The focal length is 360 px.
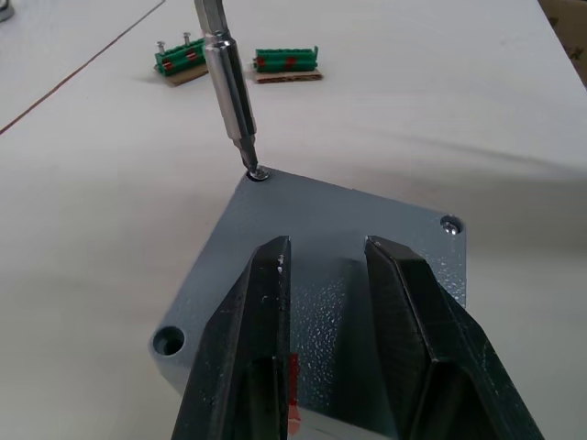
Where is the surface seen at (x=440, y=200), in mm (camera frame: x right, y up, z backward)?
(82, 10, -202)

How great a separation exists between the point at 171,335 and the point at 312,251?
1.74 inches

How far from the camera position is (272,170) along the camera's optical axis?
126 mm

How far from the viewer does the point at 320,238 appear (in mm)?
108

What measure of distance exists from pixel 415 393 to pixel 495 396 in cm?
1.3

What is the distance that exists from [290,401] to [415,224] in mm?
67

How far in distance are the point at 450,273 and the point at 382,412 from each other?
45mm

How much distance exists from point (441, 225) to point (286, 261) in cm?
5.9

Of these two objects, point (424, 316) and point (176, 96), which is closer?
point (424, 316)

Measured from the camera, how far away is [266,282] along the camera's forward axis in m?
0.073

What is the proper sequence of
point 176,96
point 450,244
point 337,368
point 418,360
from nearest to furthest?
1. point 418,360
2. point 337,368
3. point 450,244
4. point 176,96

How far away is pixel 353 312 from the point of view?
9.5cm

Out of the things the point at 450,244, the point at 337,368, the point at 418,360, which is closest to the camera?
the point at 418,360

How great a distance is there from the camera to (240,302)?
0.071 meters

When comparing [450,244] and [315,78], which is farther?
[315,78]

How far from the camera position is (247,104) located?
9.9 centimetres

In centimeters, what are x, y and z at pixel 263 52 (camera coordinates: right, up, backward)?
(-2.3, 12.2, -26.3)

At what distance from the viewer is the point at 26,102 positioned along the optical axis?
24.5cm

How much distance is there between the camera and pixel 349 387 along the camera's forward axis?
82mm

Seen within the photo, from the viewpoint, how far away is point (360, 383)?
0.083 meters

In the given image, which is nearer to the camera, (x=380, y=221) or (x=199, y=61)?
(x=380, y=221)

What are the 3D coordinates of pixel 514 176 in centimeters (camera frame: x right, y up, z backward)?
(13.5, 2.6, -22.0)
